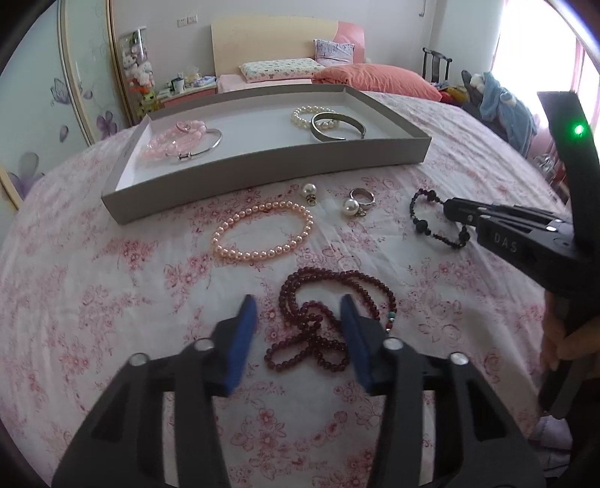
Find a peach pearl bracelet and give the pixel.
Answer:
(263, 235)

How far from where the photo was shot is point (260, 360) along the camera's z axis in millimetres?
109

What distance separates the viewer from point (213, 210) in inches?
6.79

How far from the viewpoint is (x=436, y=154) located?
251 mm

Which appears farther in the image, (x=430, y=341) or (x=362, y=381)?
(x=430, y=341)

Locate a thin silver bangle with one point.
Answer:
(204, 148)

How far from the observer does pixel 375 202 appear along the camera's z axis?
7.22 inches

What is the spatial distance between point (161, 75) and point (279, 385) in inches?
91.62

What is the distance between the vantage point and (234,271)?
0.141 m

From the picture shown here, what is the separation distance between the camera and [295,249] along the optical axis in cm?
15.3

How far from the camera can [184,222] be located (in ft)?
0.537

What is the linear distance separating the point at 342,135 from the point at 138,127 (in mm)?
266

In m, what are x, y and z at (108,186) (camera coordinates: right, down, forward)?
(-0.167, -0.052, 0.146)

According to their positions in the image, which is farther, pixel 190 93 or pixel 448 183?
pixel 190 93

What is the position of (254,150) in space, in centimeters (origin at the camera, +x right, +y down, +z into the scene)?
(-4.6, -9.9, 22.4)

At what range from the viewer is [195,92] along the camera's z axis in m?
1.375

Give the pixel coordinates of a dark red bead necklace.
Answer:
(319, 319)

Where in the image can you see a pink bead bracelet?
(174, 141)

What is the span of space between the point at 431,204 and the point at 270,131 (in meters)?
0.196

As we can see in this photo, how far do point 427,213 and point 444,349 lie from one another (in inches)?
4.62

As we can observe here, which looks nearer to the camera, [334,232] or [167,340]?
[167,340]

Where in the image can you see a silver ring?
[363,196]

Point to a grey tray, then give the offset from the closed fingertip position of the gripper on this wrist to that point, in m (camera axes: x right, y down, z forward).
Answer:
(263, 171), offset (-0.028, -0.094, 0.046)
